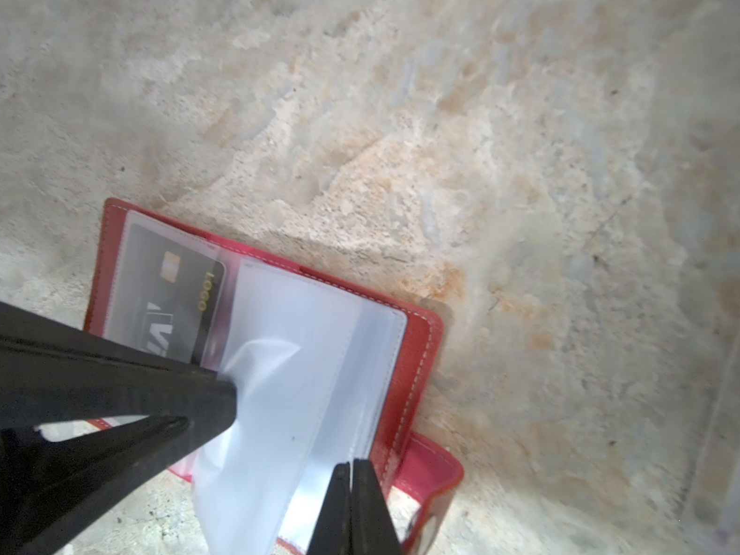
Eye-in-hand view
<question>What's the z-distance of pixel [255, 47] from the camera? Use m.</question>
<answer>0.135 meters</answer>
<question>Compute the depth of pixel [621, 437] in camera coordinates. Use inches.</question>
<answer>3.9 inches</answer>
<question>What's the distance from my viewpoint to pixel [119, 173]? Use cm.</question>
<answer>15.1 centimeters</answer>
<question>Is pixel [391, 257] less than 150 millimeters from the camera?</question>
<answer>yep</answer>
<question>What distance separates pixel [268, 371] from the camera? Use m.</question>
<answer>0.124 meters</answer>
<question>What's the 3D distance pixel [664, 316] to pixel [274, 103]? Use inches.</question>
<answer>6.0 inches</answer>
